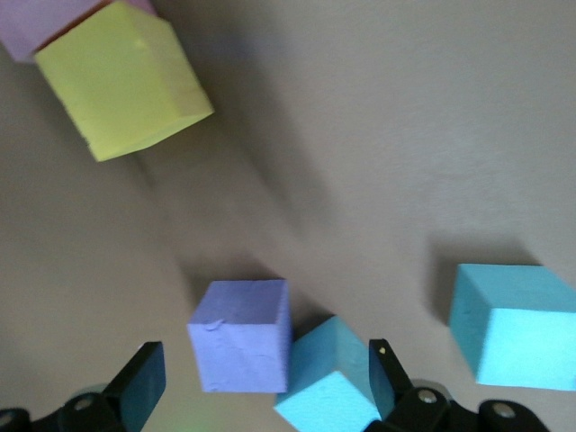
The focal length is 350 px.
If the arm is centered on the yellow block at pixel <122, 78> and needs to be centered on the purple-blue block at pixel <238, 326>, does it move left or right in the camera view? right
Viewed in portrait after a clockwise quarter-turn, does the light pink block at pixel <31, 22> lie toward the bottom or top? top
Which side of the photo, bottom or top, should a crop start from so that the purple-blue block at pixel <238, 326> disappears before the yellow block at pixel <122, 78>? bottom
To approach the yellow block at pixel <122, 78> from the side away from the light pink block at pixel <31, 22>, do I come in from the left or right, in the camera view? right
